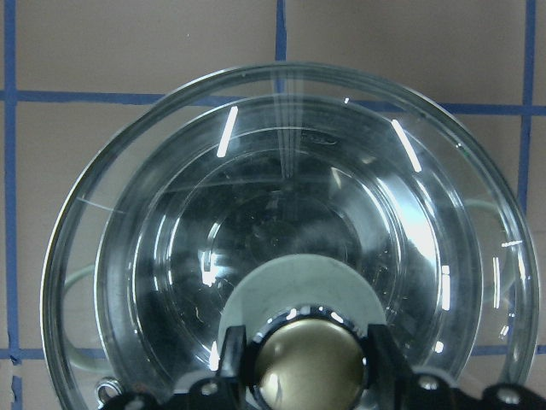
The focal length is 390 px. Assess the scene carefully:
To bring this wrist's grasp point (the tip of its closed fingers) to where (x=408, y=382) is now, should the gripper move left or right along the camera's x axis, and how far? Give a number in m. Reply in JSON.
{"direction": "right", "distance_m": 0.025}

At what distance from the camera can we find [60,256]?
0.216 m

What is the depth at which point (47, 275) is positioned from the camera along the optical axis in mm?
214

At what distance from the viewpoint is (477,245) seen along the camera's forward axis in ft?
0.742

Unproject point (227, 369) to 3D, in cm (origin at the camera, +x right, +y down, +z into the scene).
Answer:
(-1.6, 5.2, 12.5)

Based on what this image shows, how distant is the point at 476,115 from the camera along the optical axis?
0.373 metres

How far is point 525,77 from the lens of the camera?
373 mm

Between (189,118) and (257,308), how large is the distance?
112 millimetres

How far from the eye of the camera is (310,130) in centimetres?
23.5

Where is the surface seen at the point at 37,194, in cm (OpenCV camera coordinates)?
(-21.8, -0.9, 35.9)

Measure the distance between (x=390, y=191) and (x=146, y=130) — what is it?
14.8 cm

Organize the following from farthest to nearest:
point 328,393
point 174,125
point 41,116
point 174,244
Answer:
point 41,116 → point 174,244 → point 174,125 → point 328,393

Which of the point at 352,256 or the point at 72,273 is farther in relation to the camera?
the point at 352,256

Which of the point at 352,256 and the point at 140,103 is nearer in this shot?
the point at 352,256

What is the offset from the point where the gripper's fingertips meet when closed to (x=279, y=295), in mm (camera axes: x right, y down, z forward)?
(-11, -21, 2)

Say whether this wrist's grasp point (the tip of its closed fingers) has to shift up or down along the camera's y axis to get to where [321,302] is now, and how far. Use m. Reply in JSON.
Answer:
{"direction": "up", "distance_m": 0.019}

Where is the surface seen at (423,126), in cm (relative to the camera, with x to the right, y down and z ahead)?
(8.0, -4.2, 21.4)

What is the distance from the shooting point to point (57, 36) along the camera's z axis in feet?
1.156

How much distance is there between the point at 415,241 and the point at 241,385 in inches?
6.66

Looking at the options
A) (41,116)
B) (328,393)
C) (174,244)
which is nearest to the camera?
(328,393)

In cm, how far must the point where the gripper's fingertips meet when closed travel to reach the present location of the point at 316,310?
2.4

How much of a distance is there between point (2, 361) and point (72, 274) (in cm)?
23.1

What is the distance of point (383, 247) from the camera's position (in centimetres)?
25.8

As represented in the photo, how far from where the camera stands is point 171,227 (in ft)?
0.815

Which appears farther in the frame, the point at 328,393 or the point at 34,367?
the point at 34,367

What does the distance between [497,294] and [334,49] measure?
0.247m

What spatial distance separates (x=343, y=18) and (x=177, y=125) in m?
0.226
